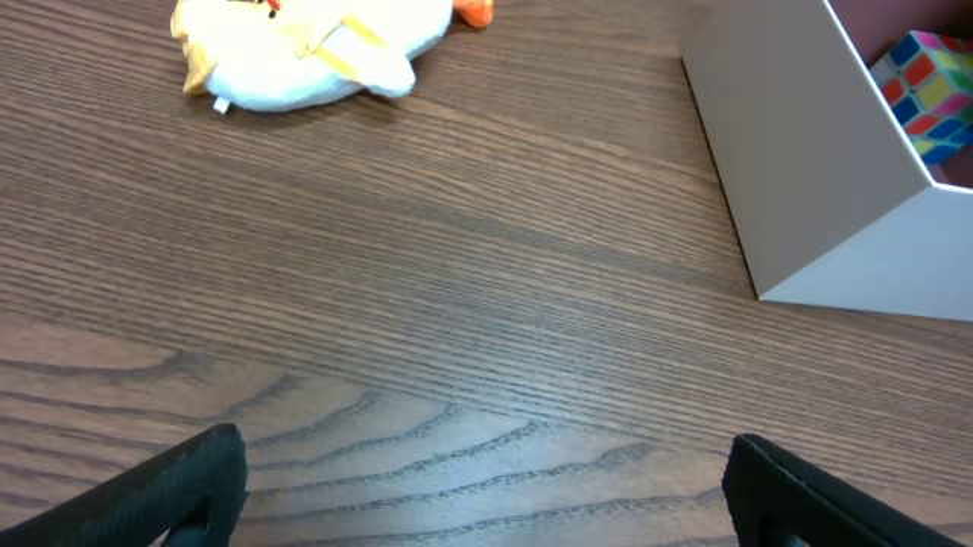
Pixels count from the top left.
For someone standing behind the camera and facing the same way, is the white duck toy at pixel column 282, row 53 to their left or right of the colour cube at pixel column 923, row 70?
left
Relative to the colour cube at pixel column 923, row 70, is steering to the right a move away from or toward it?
toward
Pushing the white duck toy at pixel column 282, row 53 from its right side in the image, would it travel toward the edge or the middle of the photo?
the edge
